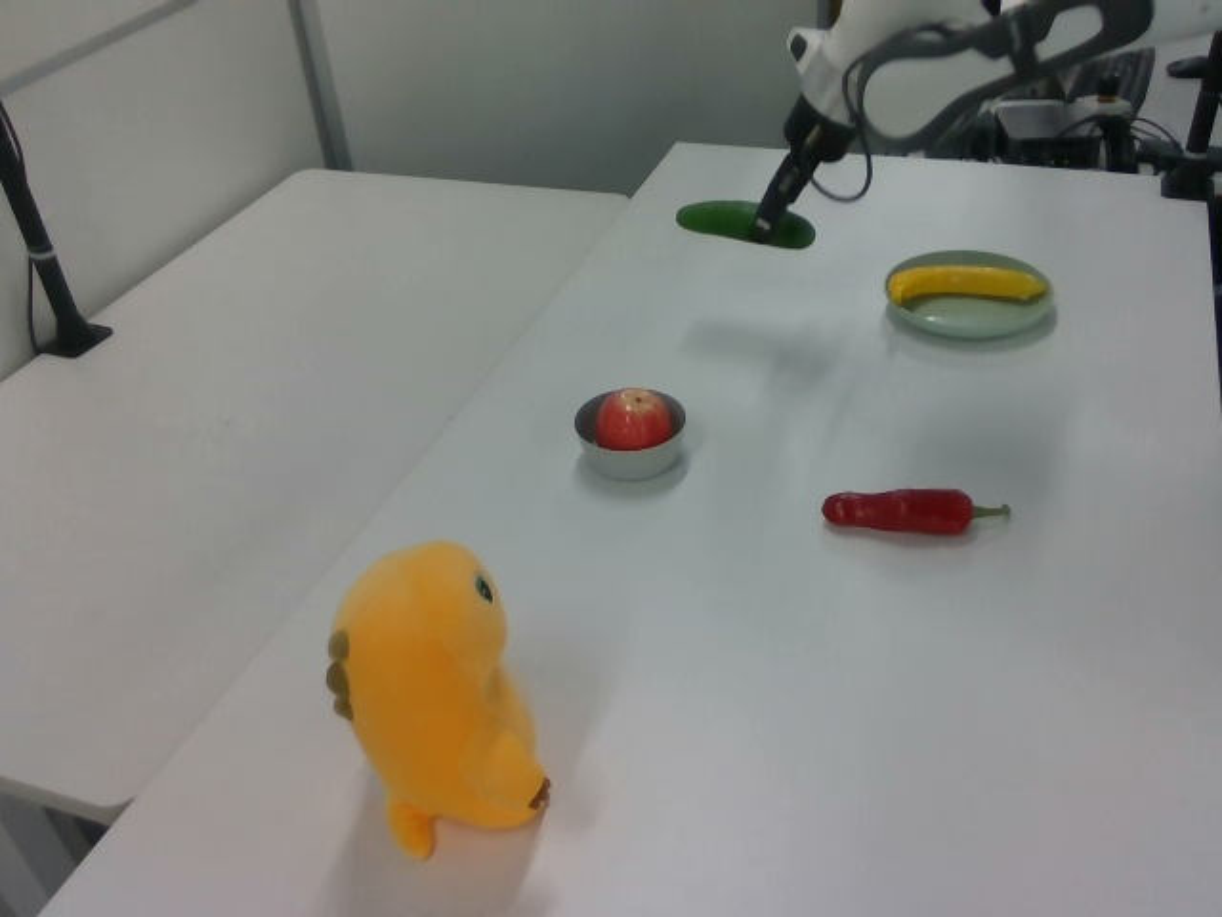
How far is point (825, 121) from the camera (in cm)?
122.6
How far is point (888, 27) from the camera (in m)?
1.102
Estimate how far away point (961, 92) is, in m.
1.009
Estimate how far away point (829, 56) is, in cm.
115.5
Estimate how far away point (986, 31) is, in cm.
98.0
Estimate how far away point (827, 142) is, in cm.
121.3
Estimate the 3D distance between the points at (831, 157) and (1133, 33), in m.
0.352
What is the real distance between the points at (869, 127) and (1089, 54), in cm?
19.5
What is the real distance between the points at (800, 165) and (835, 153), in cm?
3.7
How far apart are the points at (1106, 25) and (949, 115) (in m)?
0.143
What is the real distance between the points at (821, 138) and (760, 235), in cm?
14.4
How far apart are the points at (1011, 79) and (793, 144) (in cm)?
28.8
